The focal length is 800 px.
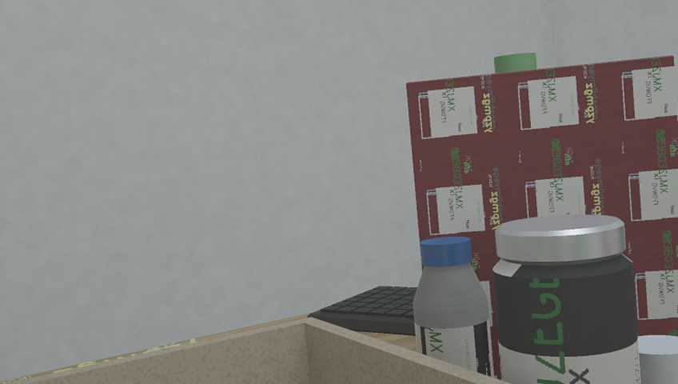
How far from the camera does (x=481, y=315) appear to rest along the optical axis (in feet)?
1.517

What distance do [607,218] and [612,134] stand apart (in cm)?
13.0

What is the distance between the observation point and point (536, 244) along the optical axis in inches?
13.56

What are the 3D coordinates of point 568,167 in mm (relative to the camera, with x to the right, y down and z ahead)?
(140, -15, 487)

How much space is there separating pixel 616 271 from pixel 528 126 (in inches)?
6.47

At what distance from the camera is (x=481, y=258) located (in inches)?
19.72

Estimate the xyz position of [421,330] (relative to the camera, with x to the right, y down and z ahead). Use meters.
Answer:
(0.049, 0.081, 0.468)

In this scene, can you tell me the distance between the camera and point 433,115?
0.498 m

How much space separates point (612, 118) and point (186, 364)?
28.9cm

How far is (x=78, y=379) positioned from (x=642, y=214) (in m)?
0.337

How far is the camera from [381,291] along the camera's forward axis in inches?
33.35

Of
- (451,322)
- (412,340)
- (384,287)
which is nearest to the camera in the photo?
(451,322)

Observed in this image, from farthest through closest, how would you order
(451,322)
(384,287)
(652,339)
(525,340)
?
1. (384,287)
2. (451,322)
3. (652,339)
4. (525,340)

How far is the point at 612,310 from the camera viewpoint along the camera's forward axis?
342 mm

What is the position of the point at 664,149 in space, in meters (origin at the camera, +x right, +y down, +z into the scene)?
(0.194, -0.026, 0.477)

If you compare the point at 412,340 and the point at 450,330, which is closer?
the point at 450,330

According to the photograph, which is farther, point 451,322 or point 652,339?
point 451,322

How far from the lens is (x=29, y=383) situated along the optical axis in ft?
1.327

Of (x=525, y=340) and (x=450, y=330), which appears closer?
(x=525, y=340)

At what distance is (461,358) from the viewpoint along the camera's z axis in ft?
1.501

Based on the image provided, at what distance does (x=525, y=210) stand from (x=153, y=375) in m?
0.242

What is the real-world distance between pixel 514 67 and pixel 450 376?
11.10 inches

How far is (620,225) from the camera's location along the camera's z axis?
0.352 meters
